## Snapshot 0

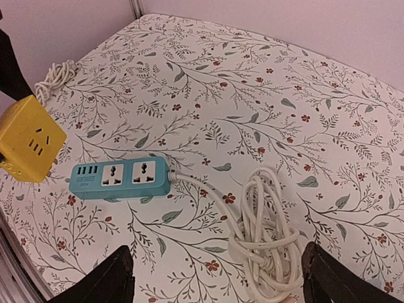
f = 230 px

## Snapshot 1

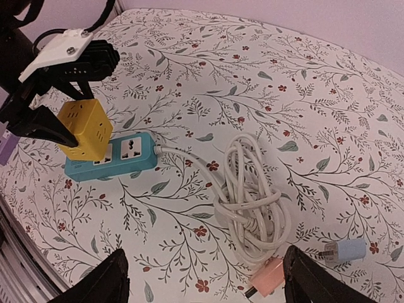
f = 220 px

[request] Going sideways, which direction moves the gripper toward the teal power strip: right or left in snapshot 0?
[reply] Left
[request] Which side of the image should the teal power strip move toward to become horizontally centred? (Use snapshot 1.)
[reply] Right
